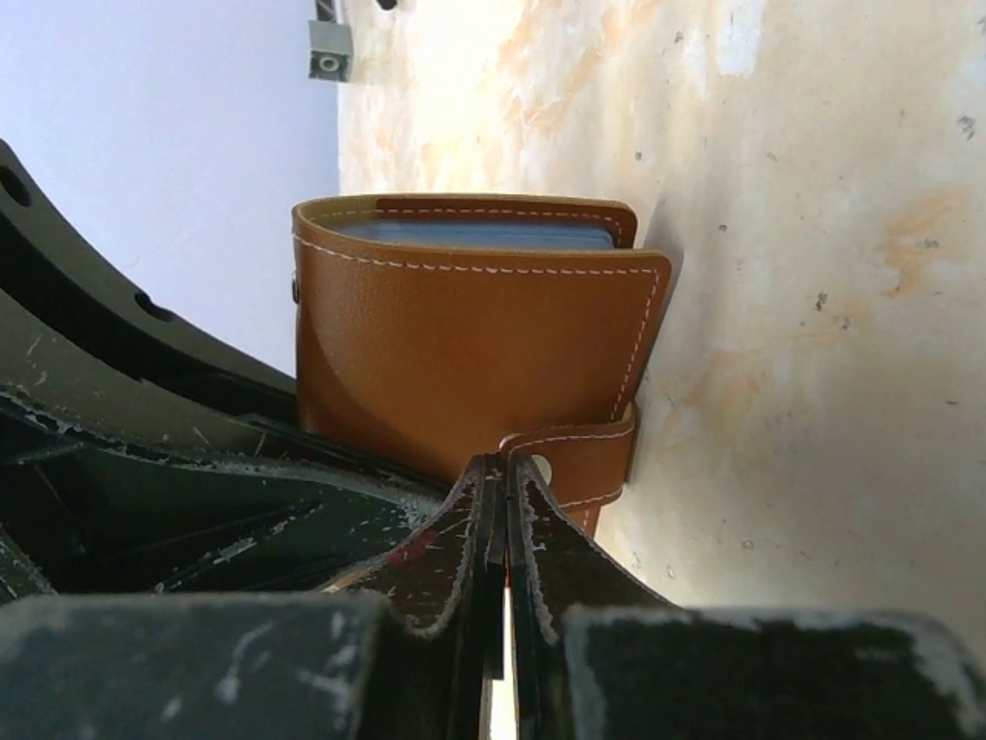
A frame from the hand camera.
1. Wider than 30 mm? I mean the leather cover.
yes
